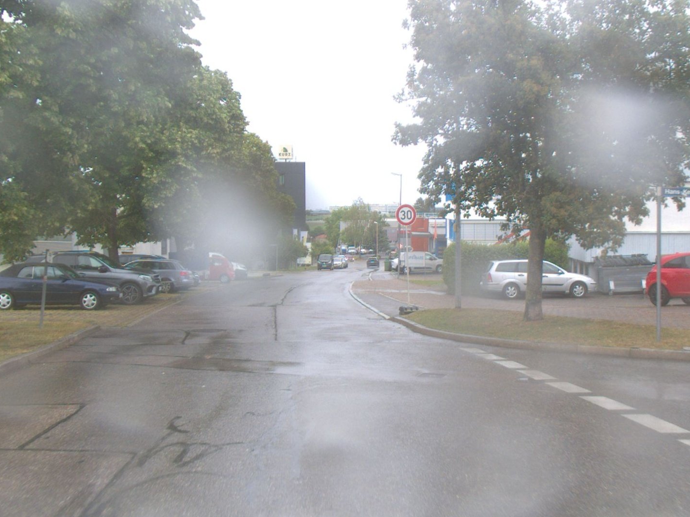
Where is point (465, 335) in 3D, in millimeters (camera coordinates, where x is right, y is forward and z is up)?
(2310, 15005, -1407)

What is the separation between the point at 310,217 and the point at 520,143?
8.43m

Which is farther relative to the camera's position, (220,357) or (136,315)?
(136,315)

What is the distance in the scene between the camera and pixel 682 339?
40.4ft

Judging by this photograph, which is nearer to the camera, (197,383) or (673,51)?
(197,383)

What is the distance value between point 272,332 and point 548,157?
21.5ft

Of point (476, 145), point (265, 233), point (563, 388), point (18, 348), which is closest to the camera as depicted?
point (563, 388)

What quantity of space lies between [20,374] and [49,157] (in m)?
5.54

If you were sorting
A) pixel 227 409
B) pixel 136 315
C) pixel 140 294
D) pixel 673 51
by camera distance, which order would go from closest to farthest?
1. pixel 227 409
2. pixel 673 51
3. pixel 136 315
4. pixel 140 294

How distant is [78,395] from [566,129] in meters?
9.20

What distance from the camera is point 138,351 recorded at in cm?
1291

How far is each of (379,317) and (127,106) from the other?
413 inches

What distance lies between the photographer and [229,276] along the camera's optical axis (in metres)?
47.3

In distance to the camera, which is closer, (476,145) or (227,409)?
(227,409)

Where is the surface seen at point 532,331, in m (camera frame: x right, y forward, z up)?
(3.51, 14.69, -1.30)

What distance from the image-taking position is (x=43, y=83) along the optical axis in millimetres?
13116

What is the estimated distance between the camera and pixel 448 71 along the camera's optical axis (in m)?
15.1

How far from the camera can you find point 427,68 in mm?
15074

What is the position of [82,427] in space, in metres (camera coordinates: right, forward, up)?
(-2.27, 6.74, -1.39)

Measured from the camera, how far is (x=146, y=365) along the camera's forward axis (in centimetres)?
1089

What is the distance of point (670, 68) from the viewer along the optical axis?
14.8 meters

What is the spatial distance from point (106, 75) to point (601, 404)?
9.62m

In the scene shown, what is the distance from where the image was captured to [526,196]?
1516 centimetres
